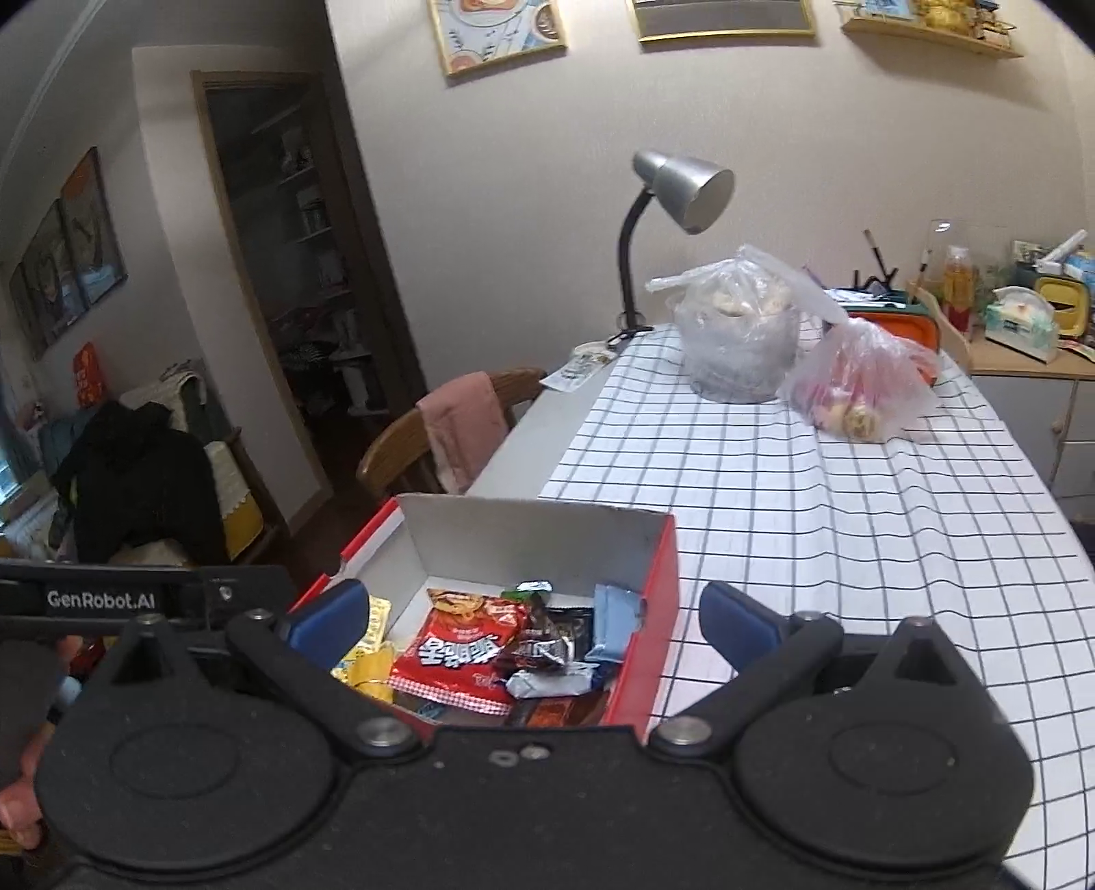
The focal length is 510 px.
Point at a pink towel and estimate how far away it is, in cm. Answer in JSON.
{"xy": [462, 412], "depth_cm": 95.2}
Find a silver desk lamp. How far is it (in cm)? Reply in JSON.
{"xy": [693, 189], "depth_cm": 69.1}
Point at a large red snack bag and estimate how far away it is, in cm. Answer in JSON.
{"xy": [446, 665], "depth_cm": 36.5}
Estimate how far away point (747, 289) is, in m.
0.702
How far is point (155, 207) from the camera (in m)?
1.346
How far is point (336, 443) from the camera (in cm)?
291.7
